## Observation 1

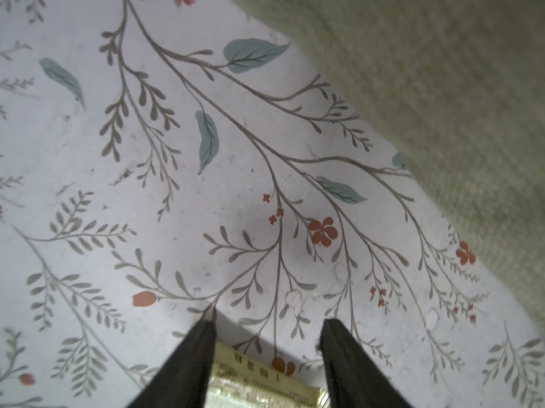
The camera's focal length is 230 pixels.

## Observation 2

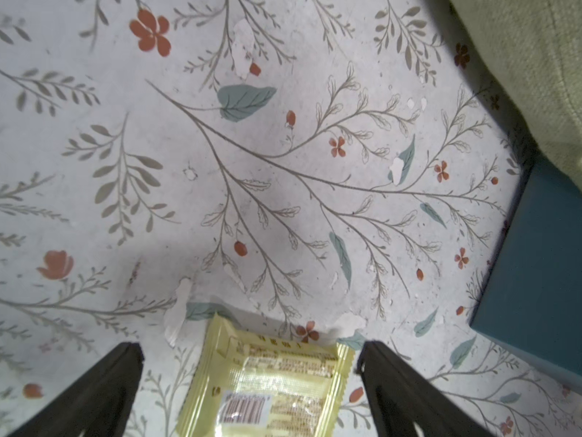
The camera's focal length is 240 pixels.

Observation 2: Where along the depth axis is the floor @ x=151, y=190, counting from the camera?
About 4.1 inches.
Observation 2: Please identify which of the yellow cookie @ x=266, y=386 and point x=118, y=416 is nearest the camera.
Point x=118, y=416.
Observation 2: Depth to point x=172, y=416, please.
About 4.3 inches.
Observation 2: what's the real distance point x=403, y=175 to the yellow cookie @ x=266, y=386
About 5.6 inches.
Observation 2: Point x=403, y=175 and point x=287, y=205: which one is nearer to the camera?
Point x=287, y=205.
